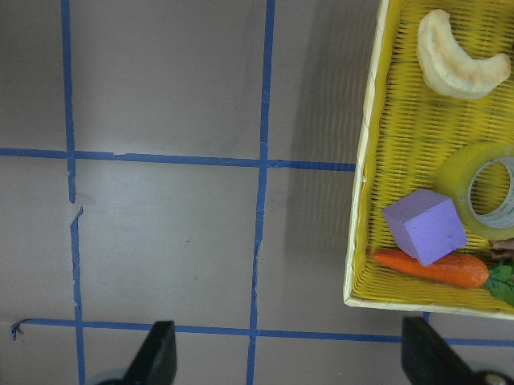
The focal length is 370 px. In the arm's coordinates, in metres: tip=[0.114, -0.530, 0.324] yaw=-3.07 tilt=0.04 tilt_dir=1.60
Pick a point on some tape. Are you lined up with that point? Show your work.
Tape: pixel (463, 168)
Where the gripper would land: (269, 202)
Gap right in the picture ≈ 0.223 m
Gap up in the picture ≈ 0.044 m
Picture right, in the arm's axes = (cos(yaw), sin(yaw)) = (cos(-3.07), sin(-3.07)) = (-0.997, -0.072)
Picture up, in the arm's axes = (-sin(yaw), cos(yaw)) = (0.072, -0.997)
Move = gap right * picture right + gap up * picture up = 0.223 * (-0.997, -0.072) + 0.044 * (0.072, -0.997) = (-0.219, -0.060) m
Target = tip + move = (0.114, -0.530) + (-0.219, -0.060) = (-0.105, -0.590) m
Distance to move = sqrt((-0.219)^2 + (-0.060)^2) = 0.227 m
Lined up (within 0.02 m)? 0.227 >= 0.02, so no
